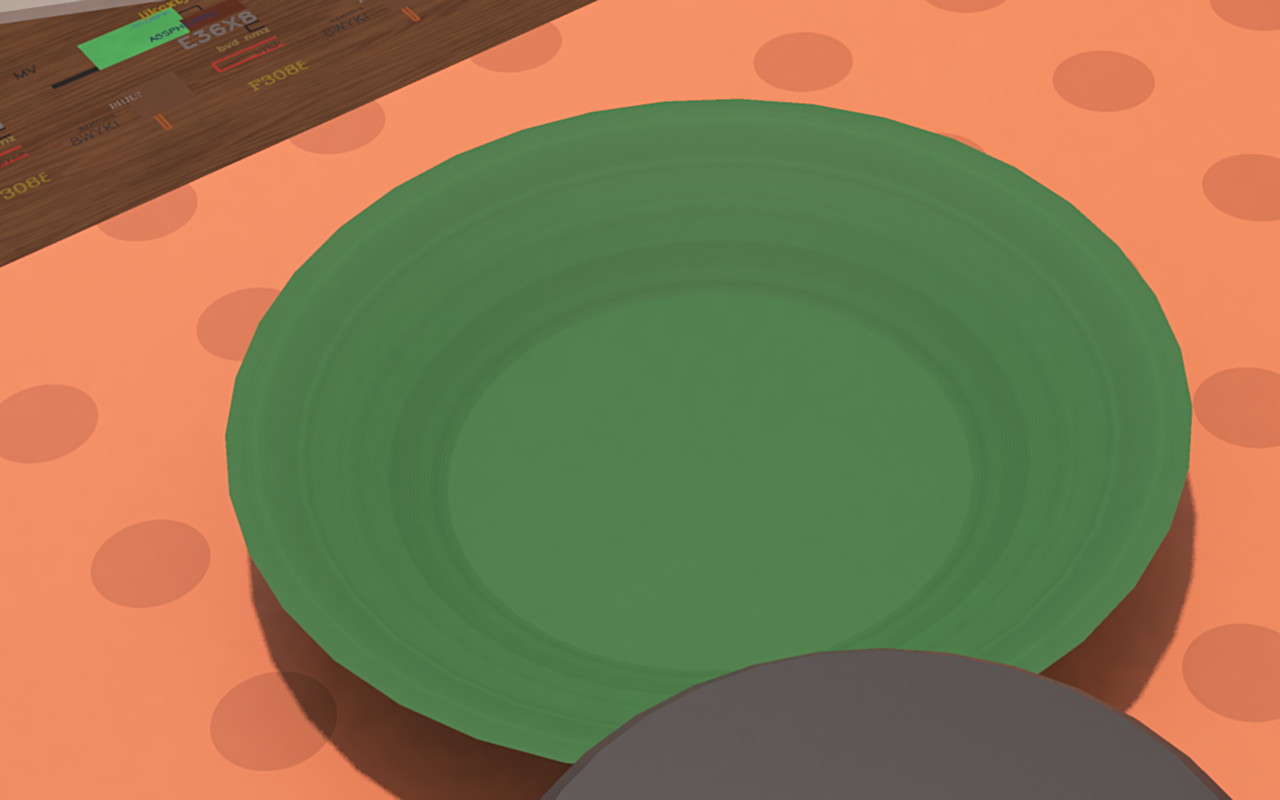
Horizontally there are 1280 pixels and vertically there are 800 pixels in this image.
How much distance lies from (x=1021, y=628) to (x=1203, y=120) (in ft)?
0.484

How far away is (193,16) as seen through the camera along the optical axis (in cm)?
212.5

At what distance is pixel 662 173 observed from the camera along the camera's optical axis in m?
0.464

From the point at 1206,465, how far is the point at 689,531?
0.085 m

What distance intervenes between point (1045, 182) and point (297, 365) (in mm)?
144

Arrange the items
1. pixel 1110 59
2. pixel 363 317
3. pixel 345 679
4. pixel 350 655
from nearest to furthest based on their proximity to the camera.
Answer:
pixel 350 655 < pixel 345 679 < pixel 363 317 < pixel 1110 59

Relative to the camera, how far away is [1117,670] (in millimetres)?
397

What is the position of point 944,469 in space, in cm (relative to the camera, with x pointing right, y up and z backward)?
(4.9, -1.1, -42.4)

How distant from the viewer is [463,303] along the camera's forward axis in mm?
449

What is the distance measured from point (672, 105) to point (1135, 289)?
0.302 feet

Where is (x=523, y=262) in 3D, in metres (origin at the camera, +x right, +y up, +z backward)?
(-0.020, 0.024, -0.456)

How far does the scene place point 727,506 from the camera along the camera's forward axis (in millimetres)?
420

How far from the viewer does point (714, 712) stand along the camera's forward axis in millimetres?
215

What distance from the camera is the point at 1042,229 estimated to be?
44.2 cm

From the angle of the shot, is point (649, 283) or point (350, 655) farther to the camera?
point (649, 283)

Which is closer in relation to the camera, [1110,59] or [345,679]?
[345,679]

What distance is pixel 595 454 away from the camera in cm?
43.0

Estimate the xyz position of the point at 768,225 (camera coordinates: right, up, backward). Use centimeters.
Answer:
(2.2, 3.0, -46.0)

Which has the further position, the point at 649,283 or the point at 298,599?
the point at 649,283

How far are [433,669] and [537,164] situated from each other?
0.114 metres

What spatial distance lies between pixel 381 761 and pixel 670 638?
1.87 inches

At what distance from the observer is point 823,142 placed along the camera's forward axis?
0.462 m

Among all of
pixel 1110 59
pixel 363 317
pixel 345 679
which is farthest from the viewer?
pixel 1110 59
